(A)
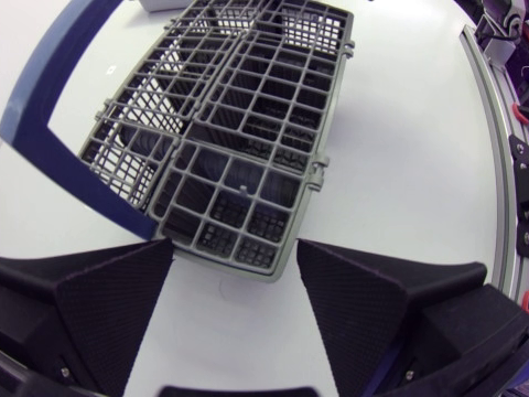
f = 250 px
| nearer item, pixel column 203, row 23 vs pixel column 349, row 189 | pixel column 203, row 23 |
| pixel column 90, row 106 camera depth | 30 centimeters |
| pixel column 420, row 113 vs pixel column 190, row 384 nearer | pixel column 190, row 384 |
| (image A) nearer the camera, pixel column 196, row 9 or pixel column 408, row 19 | pixel column 196, row 9 |
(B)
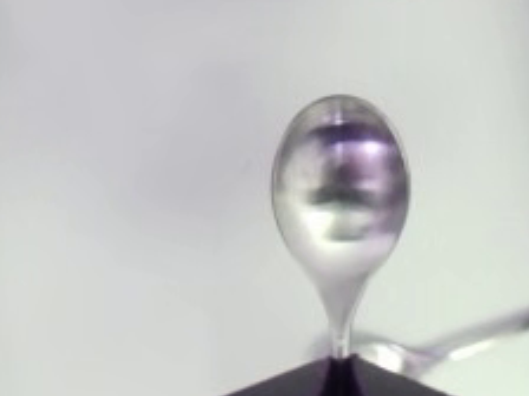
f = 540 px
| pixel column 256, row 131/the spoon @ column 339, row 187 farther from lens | pixel column 256, row 131 |
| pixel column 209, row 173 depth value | 23 centimeters |
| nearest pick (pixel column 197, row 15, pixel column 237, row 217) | pixel column 237, row 217 |
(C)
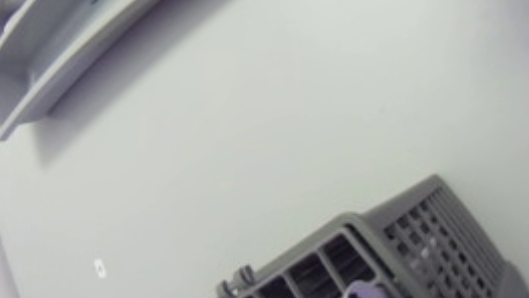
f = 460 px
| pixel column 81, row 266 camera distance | 45 centimeters |
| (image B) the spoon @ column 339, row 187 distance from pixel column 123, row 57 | 19 centimeters |
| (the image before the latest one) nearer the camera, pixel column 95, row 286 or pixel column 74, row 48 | pixel column 95, row 286 |
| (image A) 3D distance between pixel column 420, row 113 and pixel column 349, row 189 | 15 centimeters |
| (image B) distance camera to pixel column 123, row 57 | 26 centimeters |
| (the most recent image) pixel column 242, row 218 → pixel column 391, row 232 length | 17 centimeters |
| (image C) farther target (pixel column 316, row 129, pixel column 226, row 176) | pixel column 226, row 176 |
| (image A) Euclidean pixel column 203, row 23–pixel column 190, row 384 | 33 centimeters |
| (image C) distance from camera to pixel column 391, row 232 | 15 centimeters |
